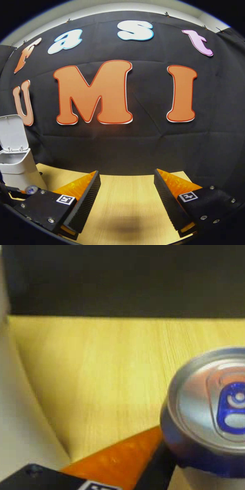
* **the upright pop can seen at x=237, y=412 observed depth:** 90 millimeters
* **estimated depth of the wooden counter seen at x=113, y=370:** 458 millimeters
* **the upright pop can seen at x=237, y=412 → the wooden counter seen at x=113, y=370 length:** 372 millimeters
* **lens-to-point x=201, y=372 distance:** 104 millimeters
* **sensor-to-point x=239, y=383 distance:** 95 millimeters
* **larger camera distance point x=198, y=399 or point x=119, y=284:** Point x=119, y=284
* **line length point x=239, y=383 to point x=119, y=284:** 440 millimeters
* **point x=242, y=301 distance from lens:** 517 millimeters
